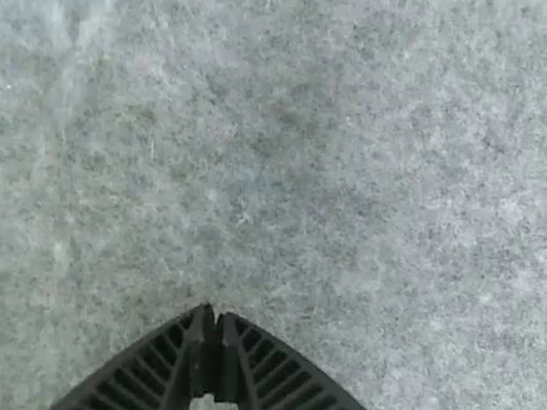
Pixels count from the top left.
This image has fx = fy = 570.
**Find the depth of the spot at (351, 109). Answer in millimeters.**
Around 169 mm.

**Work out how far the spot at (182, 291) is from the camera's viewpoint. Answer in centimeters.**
Around 14.0 cm.

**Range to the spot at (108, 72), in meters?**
Around 0.143 m.

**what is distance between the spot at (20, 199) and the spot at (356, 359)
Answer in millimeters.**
Around 96 mm.

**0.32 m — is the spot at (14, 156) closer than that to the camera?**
Yes.

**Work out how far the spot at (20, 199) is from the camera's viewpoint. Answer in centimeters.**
Around 13.0 cm.

